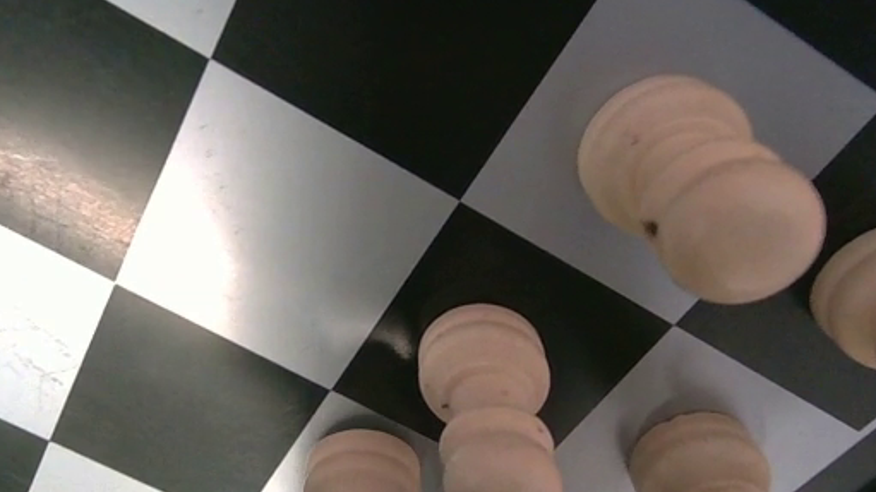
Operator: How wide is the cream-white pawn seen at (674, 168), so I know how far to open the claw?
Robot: 0.4 inches
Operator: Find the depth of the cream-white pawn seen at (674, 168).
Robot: 2.2 inches
